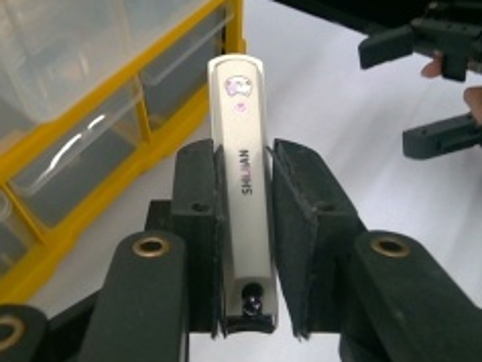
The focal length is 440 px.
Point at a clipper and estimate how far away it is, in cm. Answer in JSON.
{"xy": [236, 106], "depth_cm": 9.8}
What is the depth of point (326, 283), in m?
0.076
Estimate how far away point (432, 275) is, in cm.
6.2
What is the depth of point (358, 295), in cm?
6.7
